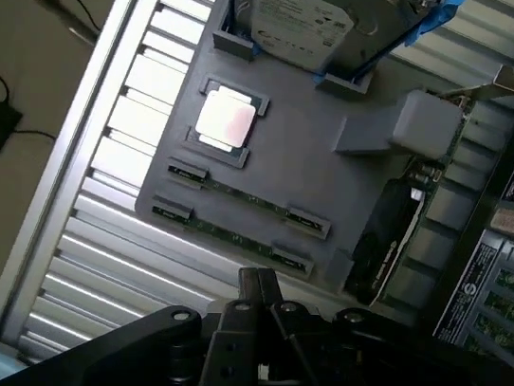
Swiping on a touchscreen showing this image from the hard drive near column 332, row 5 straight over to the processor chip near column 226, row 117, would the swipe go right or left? left
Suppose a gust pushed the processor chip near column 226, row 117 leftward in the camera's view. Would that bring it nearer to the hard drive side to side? no
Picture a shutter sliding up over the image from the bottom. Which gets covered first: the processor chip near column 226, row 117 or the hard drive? the processor chip
